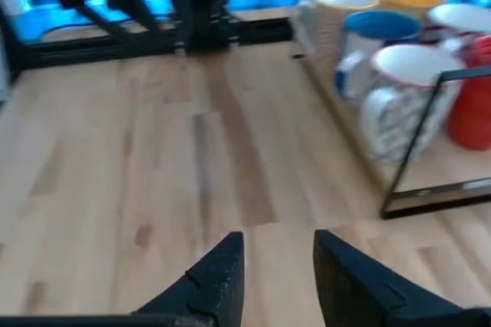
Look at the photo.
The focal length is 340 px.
[request] Work out how far left or right the mug at pixel 409,65 is from the claw.
[reply] Right 142mm
[request] What is the remaining forward travel for the fingers to reach the mug at pixel 409,65?
[reply] 243mm
[request] What two moves in the plane at right angles to the fingers would put the TCP in line with the handle at pixel 351,62?
[reply] Right 106mm, up 54mm
[request] What's the along-axis gap between the gripper tips and the handle at pixel 351,62?
[reply] 309mm
